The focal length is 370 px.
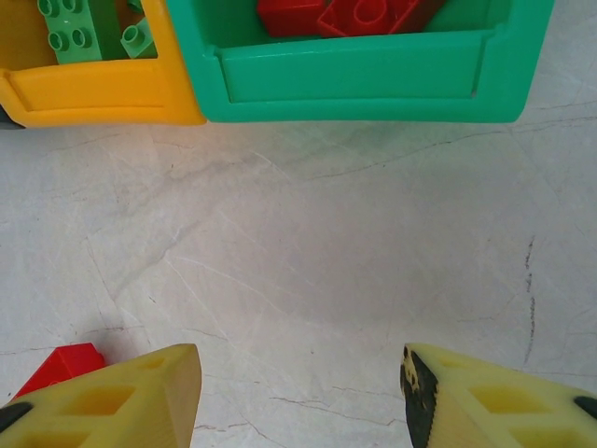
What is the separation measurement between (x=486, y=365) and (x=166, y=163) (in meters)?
0.176

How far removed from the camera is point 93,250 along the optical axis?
0.205 metres

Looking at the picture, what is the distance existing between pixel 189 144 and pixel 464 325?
156mm

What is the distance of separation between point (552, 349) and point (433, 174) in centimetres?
7.7

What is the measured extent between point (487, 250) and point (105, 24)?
21.5 cm

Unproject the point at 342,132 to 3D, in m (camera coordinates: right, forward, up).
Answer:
(0.022, 0.168, 0.043)

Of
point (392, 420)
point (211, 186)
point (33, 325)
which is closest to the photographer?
point (392, 420)

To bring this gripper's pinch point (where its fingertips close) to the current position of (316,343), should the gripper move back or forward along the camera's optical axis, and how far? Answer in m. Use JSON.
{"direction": "forward", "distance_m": 0.062}

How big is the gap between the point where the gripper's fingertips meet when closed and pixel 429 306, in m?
0.072

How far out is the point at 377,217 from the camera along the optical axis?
6.13 inches

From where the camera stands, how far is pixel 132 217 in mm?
200

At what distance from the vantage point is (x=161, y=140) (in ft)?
0.666

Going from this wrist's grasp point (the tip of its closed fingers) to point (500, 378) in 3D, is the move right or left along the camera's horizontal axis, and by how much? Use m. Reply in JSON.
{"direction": "right", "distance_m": 0.038}

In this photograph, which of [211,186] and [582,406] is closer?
[582,406]

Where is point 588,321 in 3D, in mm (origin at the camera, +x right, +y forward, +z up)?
(101, 125, -33)

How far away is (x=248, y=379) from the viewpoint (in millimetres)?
162

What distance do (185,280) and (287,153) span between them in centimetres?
8.0

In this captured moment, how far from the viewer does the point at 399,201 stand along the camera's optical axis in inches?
6.06

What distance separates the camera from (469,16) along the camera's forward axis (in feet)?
0.511

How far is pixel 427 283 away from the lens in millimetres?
144

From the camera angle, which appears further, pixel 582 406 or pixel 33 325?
pixel 33 325

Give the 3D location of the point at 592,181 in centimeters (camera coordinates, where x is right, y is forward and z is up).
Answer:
(10.9, 13.2, 1.6)

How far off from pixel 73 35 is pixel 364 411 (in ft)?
0.747

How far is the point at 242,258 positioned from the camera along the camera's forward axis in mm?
173

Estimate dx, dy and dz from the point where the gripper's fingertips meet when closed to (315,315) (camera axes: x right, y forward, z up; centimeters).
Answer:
(0.8, 6.4, -0.4)

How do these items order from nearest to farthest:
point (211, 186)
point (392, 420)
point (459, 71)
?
point (459, 71) → point (392, 420) → point (211, 186)

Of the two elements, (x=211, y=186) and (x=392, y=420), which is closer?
(x=392, y=420)
